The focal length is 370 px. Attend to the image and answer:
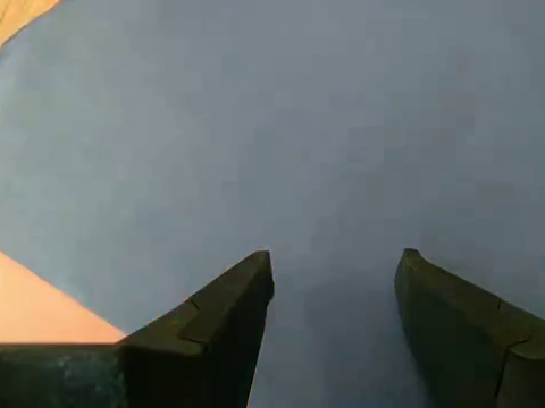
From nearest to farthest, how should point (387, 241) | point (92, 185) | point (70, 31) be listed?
point (387, 241), point (92, 185), point (70, 31)

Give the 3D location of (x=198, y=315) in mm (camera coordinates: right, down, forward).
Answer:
(-13, 20, 67)

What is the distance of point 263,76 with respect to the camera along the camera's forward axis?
15.8 cm

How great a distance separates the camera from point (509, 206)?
4.25 inches

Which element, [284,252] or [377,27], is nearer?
[284,252]

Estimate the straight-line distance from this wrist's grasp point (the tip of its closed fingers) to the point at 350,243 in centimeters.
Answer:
1.3

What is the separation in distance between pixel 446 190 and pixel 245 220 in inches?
2.65

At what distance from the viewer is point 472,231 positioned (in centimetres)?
10.7

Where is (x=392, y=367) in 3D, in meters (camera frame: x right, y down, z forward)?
(0.032, 0.044, 0.096)

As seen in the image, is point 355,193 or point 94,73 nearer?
point 355,193

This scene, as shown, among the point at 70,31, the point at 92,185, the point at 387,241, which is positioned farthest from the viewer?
the point at 70,31

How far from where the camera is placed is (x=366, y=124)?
135 mm

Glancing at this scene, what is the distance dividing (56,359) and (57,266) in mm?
118

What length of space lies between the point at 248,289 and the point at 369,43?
0.398ft

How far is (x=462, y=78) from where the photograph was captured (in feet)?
0.439

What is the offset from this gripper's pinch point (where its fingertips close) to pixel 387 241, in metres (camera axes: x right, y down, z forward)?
(0.019, -0.008, 0.004)

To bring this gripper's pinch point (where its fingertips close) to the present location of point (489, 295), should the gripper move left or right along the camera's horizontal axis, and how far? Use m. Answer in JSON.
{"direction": "right", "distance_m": 0.028}

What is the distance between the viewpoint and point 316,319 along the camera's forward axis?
0.107 m

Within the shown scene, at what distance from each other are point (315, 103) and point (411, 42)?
48 mm

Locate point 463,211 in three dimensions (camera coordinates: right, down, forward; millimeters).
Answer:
(60, 2, 111)

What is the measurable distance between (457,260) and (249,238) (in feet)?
0.215

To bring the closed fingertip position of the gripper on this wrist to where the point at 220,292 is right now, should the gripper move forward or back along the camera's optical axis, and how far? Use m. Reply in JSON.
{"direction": "back", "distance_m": 0.031}

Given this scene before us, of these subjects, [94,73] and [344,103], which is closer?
[344,103]

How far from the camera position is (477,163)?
117mm

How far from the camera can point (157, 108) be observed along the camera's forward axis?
0.539 feet

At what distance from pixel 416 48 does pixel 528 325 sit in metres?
0.121

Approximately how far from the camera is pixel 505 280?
99 millimetres
